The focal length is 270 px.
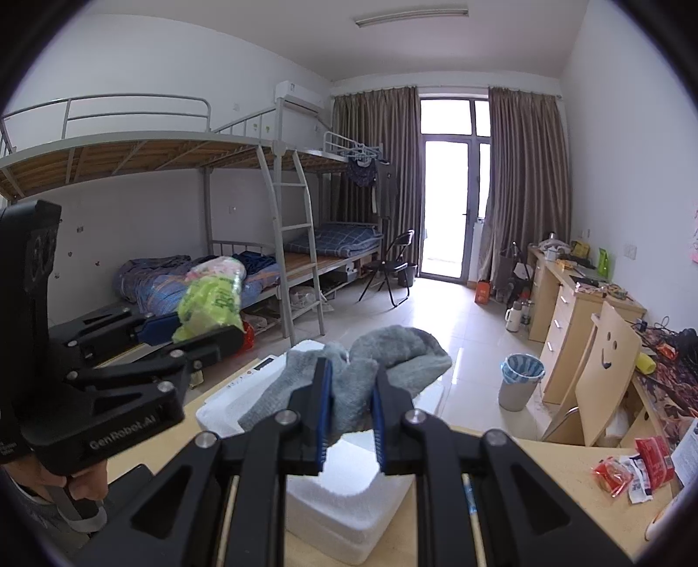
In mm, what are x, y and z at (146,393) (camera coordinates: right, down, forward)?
(-82, 39, 80)

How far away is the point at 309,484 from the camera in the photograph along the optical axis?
0.476 feet

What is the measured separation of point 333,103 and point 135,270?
3563mm

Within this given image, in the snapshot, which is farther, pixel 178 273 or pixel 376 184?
pixel 376 184

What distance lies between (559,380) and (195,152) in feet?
8.984

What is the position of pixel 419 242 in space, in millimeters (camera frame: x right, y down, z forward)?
(930, -734, 3462)

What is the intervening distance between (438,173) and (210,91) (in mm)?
2920

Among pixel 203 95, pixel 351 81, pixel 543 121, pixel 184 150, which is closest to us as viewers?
pixel 184 150

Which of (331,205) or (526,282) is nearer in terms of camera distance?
(526,282)

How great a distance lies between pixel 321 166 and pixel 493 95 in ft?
7.922

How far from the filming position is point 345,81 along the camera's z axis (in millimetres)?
3090

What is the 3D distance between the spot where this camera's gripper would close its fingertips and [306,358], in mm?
24

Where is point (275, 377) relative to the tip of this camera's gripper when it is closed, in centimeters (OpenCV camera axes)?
(-7.8, 4.8, 13.5)

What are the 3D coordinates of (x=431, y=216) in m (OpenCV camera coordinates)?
(1.100, -1.086, 3.387)

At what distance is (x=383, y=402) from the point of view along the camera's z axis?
3.23 inches

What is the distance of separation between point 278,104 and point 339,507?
2.076 m

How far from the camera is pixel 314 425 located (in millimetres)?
72

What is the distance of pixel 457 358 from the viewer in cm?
183.0

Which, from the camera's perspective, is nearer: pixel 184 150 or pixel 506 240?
pixel 184 150

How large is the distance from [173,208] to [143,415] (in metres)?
2.471

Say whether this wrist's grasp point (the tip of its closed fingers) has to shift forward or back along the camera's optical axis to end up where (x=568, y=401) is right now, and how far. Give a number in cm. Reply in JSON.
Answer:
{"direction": "forward", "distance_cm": 71.9}

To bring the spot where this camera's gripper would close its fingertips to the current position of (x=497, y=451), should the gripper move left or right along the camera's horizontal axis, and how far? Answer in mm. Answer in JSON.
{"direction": "right", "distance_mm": 38}

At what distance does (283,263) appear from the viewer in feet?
5.469

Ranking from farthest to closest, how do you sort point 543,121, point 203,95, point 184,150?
point 543,121, point 203,95, point 184,150

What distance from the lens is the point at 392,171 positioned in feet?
10.392

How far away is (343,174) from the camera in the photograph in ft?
11.898

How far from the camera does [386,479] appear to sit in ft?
0.492
